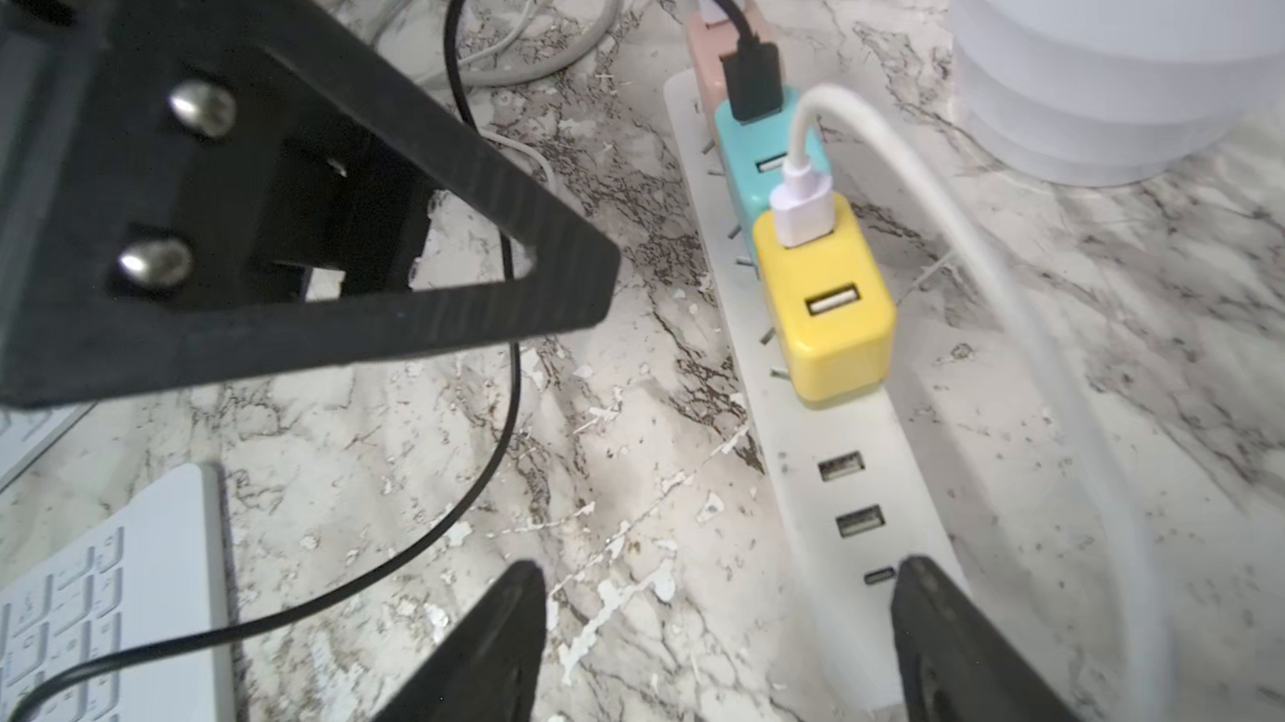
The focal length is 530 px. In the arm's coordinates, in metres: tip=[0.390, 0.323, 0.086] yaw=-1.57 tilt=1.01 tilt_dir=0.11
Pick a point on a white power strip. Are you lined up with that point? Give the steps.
White power strip: pixel (887, 469)
Where the gripper would land if it went straight down: (749, 609)
Gap right in the picture ≈ 0.042 m
Gap up in the picture ≈ 0.031 m
Picture right, in the arm's axes = (cos(yaw), sin(yaw)) = (cos(-1.57), sin(-1.57)) = (0.001, -1.000)
Picture up, in the arm's axes = (-sin(yaw), cos(yaw)) = (1.000, 0.001)
Move = gap right × picture right + gap up × picture up = 0.042 × (0.001, -1.000) + 0.031 × (1.000, 0.001) = (0.031, -0.042) m
Target = tip + move = (0.390, 0.323) + (0.031, -0.042) = (0.421, 0.281) m
Length of the move = √(0.031² + (-0.042)²) = 0.052 m
Lined up (within 0.02 m)? 0.052 ≥ 0.02, so no
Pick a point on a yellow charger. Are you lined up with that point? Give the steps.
Yellow charger: pixel (834, 306)
Where the gripper would land if it went straight down: (749, 609)
Gap right in the picture ≈ 0.029 m
Gap up in the picture ≈ 0.056 m
Picture right, in the arm's axes = (cos(yaw), sin(yaw)) = (cos(-1.57), sin(-1.57)) = (0.001, -1.000)
Picture up, in the arm's axes = (-sin(yaw), cos(yaw)) = (1.000, 0.001)
Move = gap right × picture right + gap up × picture up = 0.029 × (0.001, -1.000) + 0.056 × (1.000, 0.001) = (0.056, -0.029) m
Target = tip + move = (0.390, 0.323) + (0.056, -0.029) = (0.446, 0.294) m
Length of the move = √(0.056² + (-0.029)²) = 0.063 m
Lined up (within 0.02 m)? 0.063 ≥ 0.02, so no
